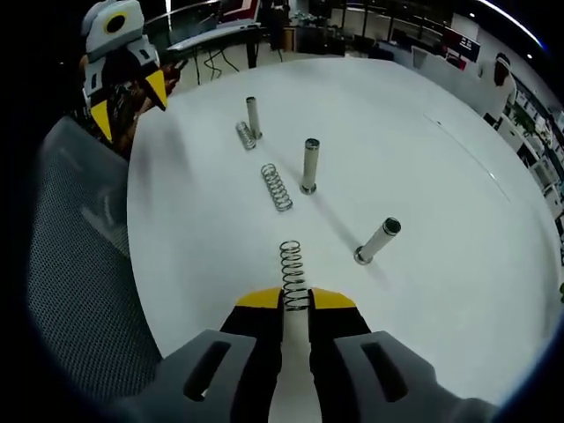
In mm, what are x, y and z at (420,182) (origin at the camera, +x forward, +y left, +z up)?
(191, -166, 32)

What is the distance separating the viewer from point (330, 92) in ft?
1.080

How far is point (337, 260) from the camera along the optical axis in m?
0.146

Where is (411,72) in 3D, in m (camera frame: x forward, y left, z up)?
(0.609, -0.633, 0.699)

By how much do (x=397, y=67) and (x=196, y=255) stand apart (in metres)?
1.076

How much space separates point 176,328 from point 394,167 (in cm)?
28.9

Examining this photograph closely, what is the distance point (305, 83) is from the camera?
1.175 feet

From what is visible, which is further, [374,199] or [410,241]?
[374,199]

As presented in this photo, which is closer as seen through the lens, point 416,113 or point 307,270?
point 307,270

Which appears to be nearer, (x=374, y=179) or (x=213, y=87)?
(x=374, y=179)

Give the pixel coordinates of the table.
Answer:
[459,176]

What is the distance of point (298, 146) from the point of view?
0.735 ft

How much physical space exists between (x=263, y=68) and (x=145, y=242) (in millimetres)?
550

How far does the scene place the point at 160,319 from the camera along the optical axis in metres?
0.114

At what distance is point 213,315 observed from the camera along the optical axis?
0.396ft

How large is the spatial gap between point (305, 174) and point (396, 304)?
14.0 centimetres

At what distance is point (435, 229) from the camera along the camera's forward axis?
156 mm

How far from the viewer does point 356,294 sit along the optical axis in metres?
0.129
